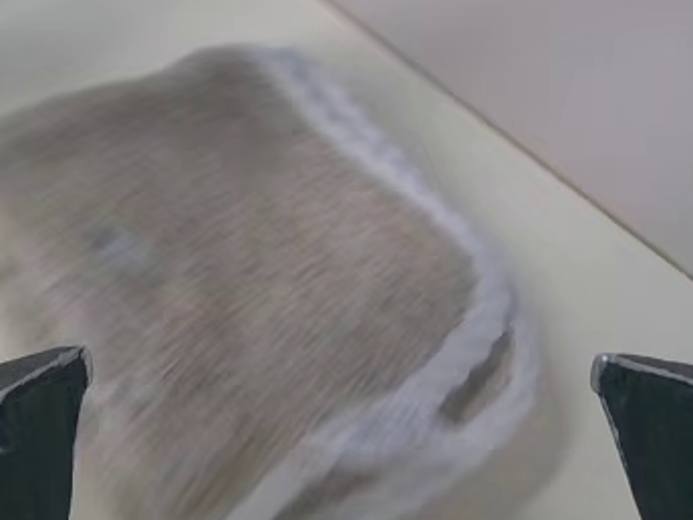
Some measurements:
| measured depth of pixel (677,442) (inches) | 3.4 |
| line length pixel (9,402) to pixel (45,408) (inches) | 0.4 |
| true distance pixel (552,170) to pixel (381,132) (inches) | 2.3 |
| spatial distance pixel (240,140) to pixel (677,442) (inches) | 7.6 |
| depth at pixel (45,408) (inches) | 3.3 |
